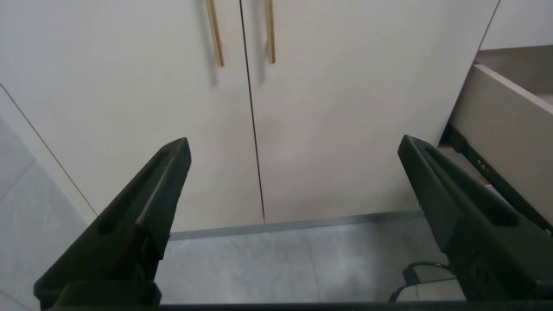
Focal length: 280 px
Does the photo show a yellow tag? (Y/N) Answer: N
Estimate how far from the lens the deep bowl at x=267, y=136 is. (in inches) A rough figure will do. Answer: deep bowl not found
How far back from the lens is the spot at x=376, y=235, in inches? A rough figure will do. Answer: approx. 34 inches
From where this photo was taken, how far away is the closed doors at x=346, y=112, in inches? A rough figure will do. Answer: approx. 22 inches
